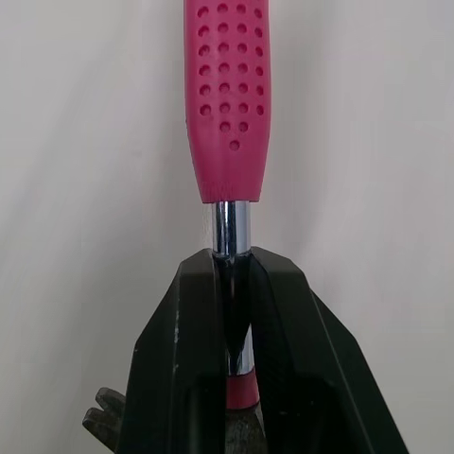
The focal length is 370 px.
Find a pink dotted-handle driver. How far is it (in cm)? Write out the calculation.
Pixel: (228, 103)
Edge pixels: (186, 101), (270, 100)
Size in pixels = √((270 − 186)² + (101 − 100)²) = 84 px
Actual size ≈ 2.1 cm
Distance = focal length × actual size ÷ size in pixels = 370 × 2.1 ÷ 84 = 9.2 cm
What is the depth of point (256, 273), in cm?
7.9
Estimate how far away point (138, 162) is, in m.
0.147
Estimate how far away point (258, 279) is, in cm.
7.7
